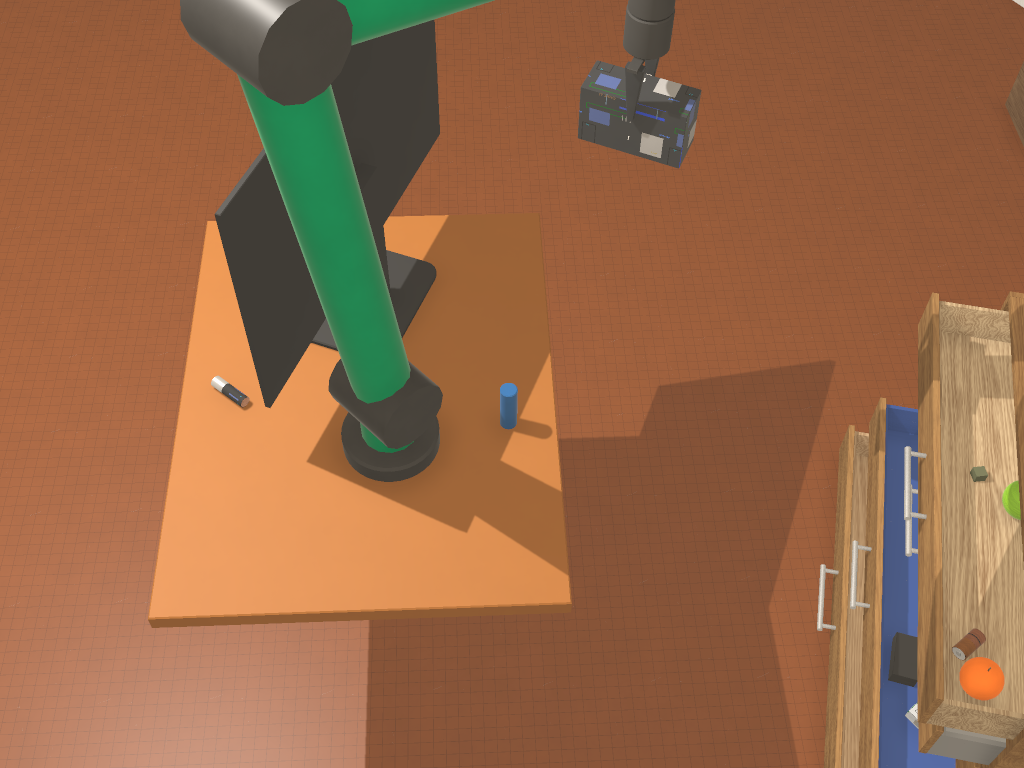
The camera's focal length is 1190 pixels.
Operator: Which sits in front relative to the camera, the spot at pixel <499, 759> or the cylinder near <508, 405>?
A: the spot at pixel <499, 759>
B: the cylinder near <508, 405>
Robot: B
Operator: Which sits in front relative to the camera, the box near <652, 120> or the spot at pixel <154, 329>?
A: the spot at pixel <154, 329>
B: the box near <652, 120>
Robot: B
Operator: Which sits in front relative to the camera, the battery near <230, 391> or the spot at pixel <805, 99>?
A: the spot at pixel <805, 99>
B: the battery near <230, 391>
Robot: B
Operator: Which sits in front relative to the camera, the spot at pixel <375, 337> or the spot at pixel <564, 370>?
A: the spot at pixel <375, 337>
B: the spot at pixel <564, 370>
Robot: A
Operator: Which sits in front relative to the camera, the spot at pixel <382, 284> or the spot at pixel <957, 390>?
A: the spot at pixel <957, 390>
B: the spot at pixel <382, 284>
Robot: B
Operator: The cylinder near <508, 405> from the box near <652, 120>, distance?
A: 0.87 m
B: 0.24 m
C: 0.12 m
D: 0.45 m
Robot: D
